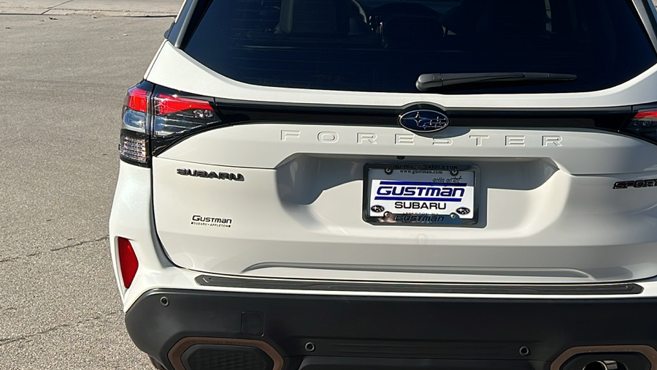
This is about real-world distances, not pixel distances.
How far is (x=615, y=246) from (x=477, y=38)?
0.79 meters

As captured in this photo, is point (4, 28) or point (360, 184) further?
point (4, 28)

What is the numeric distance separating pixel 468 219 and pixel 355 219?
347 millimetres

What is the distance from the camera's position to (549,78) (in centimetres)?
298

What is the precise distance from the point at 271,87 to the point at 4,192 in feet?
13.3

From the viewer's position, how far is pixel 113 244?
3.29 m

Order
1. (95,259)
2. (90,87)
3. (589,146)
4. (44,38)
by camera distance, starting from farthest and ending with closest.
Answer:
(44,38)
(90,87)
(95,259)
(589,146)

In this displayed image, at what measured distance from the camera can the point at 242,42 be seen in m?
3.17

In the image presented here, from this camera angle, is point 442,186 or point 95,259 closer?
point 442,186

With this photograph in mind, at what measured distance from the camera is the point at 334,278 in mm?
3091

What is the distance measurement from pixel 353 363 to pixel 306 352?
152mm

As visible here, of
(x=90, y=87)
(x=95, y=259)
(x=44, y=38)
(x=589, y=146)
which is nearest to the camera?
(x=589, y=146)

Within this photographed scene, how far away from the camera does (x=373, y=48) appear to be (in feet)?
10.2

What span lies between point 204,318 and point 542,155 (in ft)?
3.79

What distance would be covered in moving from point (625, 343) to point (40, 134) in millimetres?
6024

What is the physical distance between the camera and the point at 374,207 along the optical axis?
304 cm

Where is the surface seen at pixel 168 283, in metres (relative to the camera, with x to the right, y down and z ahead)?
(-0.50, 0.31, 3.15)

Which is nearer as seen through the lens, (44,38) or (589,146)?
(589,146)

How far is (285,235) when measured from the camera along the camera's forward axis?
10.0ft

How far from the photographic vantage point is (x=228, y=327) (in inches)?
122

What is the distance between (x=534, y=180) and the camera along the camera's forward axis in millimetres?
3005

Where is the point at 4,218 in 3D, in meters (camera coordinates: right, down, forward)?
(-1.94, 0.20, 6.08)

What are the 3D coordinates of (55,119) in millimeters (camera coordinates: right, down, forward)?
(-2312, -560, 8537)
